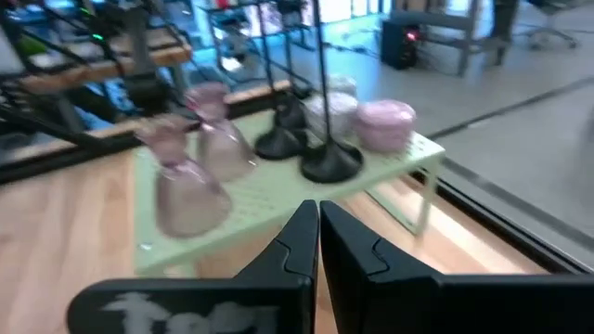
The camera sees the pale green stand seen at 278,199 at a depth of 285 mm.
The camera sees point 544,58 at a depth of 3129 mm.
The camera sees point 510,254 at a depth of 362 mm.
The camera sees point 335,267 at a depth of 81 mm.
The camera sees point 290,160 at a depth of 338 mm.
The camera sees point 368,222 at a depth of 429 mm.
